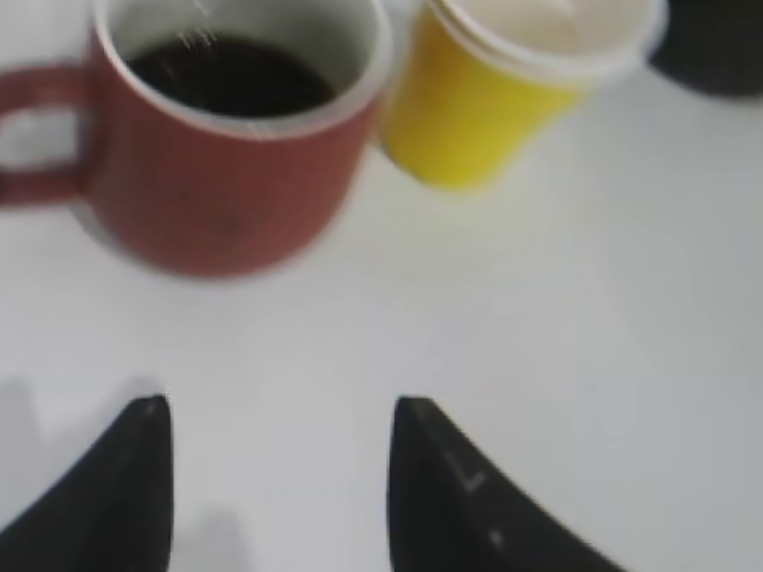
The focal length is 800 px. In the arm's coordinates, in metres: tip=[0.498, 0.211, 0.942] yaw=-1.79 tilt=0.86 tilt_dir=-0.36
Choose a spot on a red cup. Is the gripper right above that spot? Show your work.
Red cup: pixel (200, 122)
Where the gripper would land: (206, 546)
Gap right in the picture ≈ -0.013 m
Gap up in the picture ≈ 0.081 m
Picture right, in the arm's axes = (cos(yaw), sin(yaw)) = (cos(-1.79), sin(-1.79)) = (-0.217, -0.976)
Picture up, in the arm's axes = (-sin(yaw), cos(yaw)) = (0.976, -0.217)
Move = gap right × picture right + gap up × picture up = -0.013 × (-0.217, -0.976) + 0.081 × (0.976, -0.217) = (0.082, -0.005) m
Target = tip + move = (0.498, 0.211) + (0.082, -0.005) = (0.580, 0.206) m
Distance to move = √(0.082² + (-0.005)²) = 0.082 m
Lined up (within 0.02 m)? 0.082 ≥ 0.02, so no
